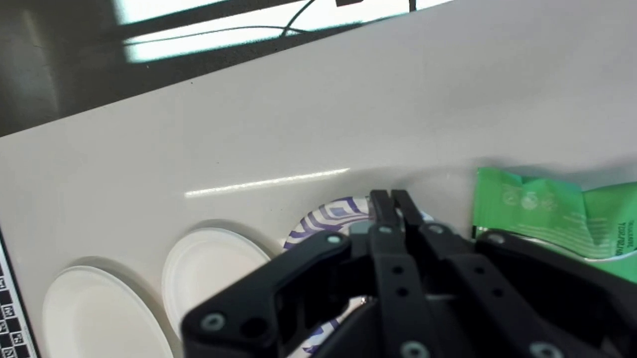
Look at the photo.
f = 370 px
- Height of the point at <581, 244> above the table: 2.6 cm
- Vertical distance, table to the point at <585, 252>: 2.7 cm
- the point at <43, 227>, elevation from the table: 0.0 cm
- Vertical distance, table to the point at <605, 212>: 2.7 cm
